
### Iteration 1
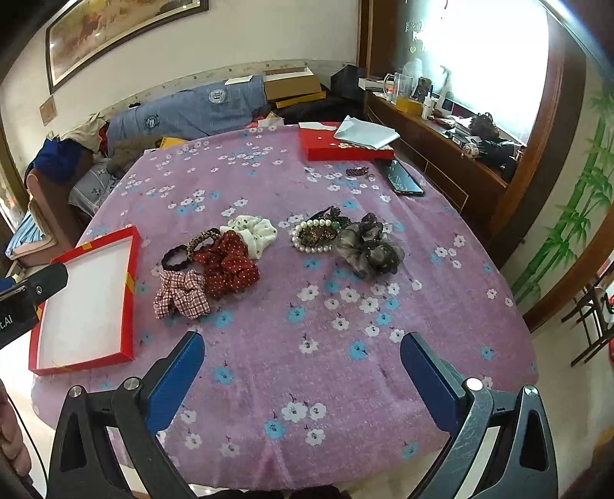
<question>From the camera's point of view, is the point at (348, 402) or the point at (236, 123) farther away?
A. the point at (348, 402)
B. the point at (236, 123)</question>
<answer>B.</answer>
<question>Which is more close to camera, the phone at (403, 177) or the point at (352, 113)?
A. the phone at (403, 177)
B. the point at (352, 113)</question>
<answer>A.</answer>
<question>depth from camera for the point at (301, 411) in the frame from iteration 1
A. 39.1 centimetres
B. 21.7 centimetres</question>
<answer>B.</answer>
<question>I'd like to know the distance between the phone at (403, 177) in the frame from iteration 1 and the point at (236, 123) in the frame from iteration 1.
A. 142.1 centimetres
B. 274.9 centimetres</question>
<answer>A.</answer>

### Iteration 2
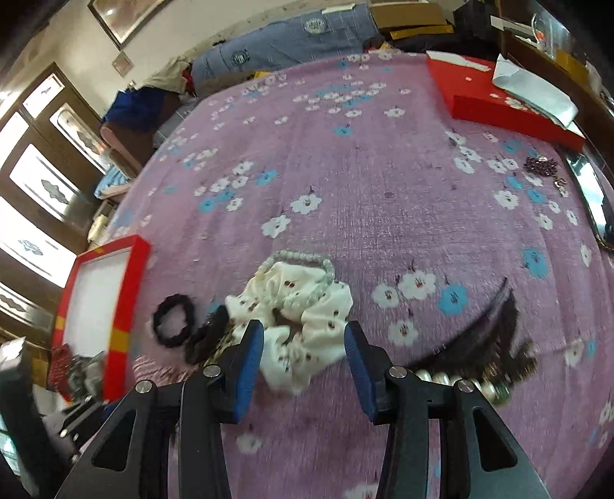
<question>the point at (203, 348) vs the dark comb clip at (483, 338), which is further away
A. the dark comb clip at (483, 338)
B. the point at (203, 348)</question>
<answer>B.</answer>
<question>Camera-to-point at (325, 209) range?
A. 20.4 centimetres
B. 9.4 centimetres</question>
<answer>A.</answer>
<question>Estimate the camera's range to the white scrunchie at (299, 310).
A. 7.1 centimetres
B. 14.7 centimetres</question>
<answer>B.</answer>

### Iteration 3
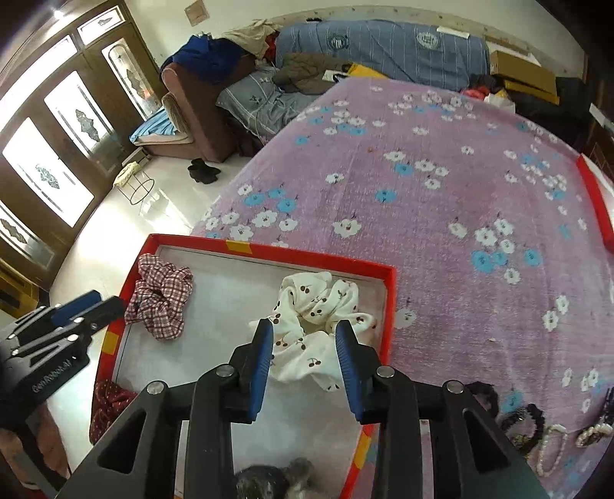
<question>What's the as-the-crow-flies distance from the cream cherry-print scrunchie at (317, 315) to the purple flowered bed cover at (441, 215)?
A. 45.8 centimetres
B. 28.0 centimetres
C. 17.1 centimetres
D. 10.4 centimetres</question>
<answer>C.</answer>

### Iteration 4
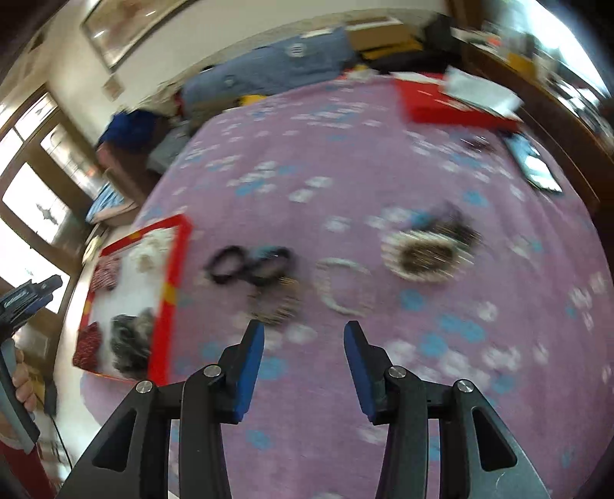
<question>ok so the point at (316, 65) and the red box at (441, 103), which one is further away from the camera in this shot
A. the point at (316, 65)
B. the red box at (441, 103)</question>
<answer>A.</answer>
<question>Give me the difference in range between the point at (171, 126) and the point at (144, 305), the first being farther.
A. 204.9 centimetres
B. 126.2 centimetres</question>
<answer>B.</answer>
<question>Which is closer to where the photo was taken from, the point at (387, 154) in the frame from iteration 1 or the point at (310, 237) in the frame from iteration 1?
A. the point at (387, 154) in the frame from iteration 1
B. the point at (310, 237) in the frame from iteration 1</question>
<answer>B.</answer>
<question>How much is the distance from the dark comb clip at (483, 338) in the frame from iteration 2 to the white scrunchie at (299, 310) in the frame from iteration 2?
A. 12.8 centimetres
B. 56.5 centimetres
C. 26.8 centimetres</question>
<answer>A.</answer>
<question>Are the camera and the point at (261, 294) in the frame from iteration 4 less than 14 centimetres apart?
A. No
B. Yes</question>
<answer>A.</answer>
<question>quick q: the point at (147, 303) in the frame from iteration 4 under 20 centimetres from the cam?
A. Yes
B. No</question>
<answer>B.</answer>
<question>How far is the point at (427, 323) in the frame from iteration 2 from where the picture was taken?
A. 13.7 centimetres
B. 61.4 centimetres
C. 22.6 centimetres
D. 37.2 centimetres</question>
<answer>A.</answer>
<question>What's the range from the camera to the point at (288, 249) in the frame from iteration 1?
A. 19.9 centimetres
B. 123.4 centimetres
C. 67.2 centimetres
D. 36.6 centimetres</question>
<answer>D.</answer>
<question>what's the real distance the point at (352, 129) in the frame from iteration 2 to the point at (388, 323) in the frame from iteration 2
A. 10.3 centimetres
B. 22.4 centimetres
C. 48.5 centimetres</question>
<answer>B.</answer>
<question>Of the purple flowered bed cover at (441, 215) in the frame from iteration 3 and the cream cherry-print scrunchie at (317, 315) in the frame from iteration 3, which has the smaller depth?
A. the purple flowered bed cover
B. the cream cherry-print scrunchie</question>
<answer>B.</answer>
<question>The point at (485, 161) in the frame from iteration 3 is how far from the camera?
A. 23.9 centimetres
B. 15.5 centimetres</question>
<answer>A.</answer>
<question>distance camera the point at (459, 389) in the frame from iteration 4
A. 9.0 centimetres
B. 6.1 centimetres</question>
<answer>B.</answer>
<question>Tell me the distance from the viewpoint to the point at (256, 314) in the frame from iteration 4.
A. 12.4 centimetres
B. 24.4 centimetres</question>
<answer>B.</answer>
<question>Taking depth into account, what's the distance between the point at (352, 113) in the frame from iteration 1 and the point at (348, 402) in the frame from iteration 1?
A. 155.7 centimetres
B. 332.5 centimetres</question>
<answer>A.</answer>
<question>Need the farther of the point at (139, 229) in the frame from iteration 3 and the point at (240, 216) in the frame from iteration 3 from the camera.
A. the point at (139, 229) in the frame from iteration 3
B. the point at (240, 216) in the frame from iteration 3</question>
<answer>A.</answer>
